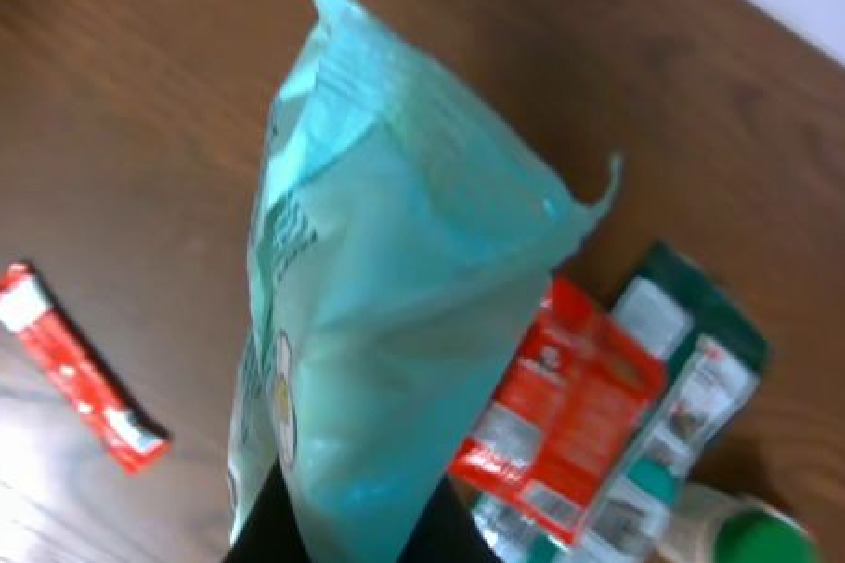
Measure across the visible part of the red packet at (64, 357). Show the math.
True size ≈ 15.7 cm
Opposite edges: (2, 278), (148, 463)
Size in the image = √((148 − 2)² + (463 − 278)²) = 236 px
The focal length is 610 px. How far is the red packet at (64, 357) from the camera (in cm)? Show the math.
Depth = focal length × true size ÷ size in the image = 610 × 15.7 ÷ 236 = 40.6 cm
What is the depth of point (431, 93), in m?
0.101
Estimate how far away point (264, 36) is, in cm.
43.7
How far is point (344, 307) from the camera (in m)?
0.080
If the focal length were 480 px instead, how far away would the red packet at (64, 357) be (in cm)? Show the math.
Depth = focal length × true size ÷ size in the image = 480 × 15.7 ÷ 236 = 31.9 cm
